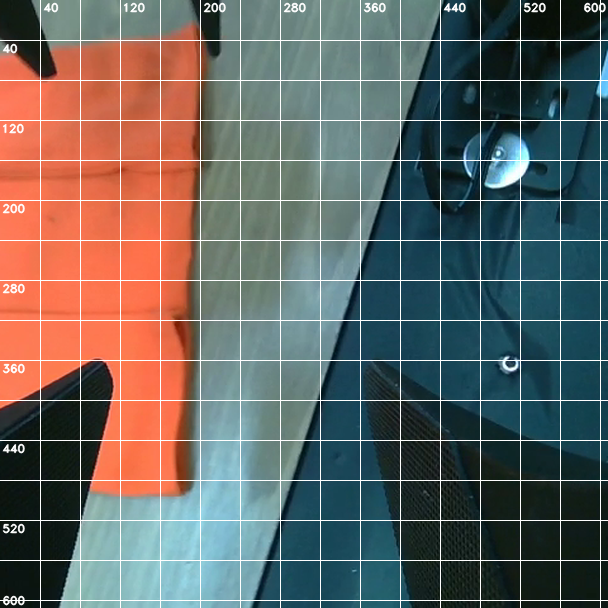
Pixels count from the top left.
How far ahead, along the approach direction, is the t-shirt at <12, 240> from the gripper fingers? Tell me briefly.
13.6 centimeters ahead.
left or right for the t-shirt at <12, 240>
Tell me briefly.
Left, as far as I can tell.
